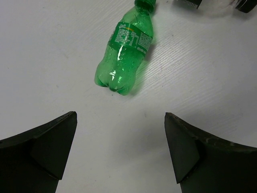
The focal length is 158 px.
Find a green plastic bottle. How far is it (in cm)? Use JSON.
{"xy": [125, 56], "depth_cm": 22.2}
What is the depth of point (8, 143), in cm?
7.5
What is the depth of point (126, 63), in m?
0.23
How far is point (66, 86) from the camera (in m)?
0.32
